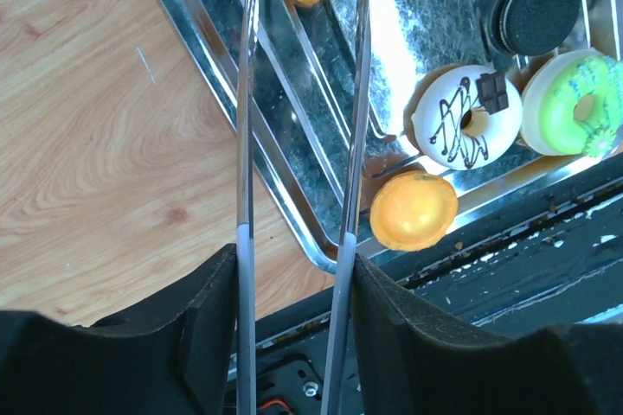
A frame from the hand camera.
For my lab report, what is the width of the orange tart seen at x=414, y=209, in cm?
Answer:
6.2 cm
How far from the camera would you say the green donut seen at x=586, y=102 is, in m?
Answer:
0.245 m
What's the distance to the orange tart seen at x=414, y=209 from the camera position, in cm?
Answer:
25.8 cm
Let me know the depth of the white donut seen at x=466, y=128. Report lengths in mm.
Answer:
254 mm
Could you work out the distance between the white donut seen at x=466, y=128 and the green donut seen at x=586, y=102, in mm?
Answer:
78 mm
